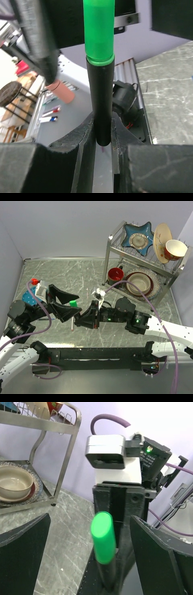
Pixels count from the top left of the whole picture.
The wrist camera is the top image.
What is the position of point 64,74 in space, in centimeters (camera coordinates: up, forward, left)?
(6.2, 46.1, 9.2)

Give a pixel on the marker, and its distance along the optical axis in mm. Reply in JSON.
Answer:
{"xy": [100, 101], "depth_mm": 102}

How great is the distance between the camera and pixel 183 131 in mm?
413

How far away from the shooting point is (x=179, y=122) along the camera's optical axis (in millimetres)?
433

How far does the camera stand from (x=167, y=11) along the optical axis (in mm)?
104

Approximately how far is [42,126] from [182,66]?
0.654 metres

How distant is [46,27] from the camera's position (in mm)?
79

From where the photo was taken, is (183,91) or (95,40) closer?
(95,40)

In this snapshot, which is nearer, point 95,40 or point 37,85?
point 95,40

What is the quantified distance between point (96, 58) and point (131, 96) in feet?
1.188

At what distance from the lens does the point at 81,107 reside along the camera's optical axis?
69.6 cm

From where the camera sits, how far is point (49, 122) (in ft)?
2.484

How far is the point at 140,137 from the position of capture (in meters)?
0.461

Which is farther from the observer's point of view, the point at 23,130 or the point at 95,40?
the point at 23,130

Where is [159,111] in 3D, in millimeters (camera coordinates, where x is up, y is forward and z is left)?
(-47, 488, -199)

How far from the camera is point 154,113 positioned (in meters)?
0.494

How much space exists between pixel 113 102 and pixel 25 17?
0.360m

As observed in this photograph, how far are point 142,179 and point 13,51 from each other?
49.6cm
